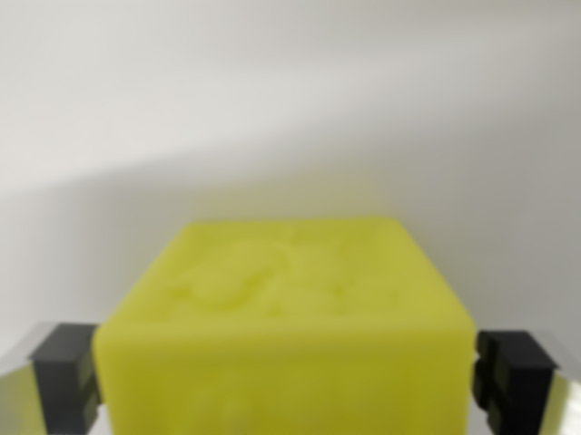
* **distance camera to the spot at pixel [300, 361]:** 6.8 centimeters
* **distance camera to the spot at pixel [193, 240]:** 9.9 centimeters
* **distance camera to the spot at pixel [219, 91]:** 10.5 centimeters
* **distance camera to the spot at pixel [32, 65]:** 10.3 centimeters
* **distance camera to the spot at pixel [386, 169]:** 10.9 centimeters
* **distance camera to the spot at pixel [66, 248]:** 11.6 centimeters
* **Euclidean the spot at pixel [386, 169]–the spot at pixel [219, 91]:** 4.3 centimeters
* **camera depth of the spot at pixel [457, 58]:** 10.2 centimeters
